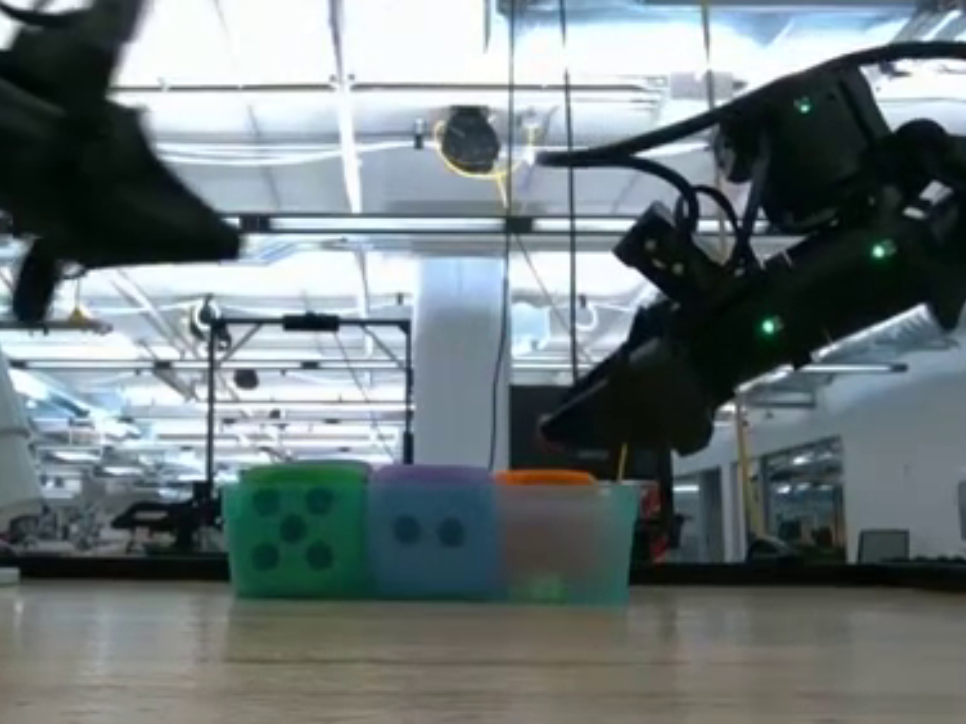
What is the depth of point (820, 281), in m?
0.417
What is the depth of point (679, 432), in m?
0.404
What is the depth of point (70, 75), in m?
0.314
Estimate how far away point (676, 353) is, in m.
0.397
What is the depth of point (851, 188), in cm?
42.1
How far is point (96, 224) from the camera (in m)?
0.396
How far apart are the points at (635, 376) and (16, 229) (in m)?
0.298
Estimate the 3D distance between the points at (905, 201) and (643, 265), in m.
0.132
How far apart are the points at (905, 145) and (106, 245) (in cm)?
38.5
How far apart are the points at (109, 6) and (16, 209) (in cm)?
10.3
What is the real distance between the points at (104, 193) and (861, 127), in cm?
37.3
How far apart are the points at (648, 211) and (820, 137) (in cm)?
8.9
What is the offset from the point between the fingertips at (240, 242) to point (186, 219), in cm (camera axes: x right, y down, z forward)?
-2.1, -0.5, -2.5
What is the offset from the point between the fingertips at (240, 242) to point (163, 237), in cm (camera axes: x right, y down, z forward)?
-3.4, 0.2, -1.6
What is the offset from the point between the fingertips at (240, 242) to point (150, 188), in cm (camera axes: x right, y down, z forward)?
-3.7, -1.8, -2.9
